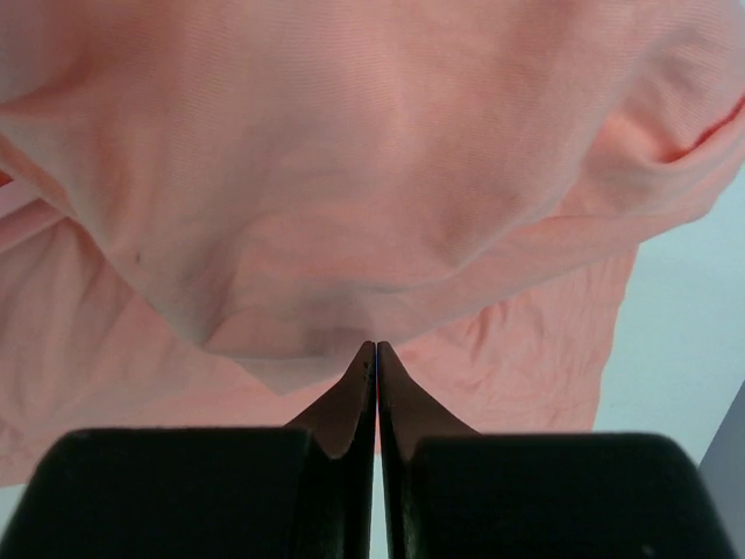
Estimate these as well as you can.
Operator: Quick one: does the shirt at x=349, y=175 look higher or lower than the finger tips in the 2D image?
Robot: Higher.
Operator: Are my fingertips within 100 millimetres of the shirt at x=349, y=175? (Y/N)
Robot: Y.
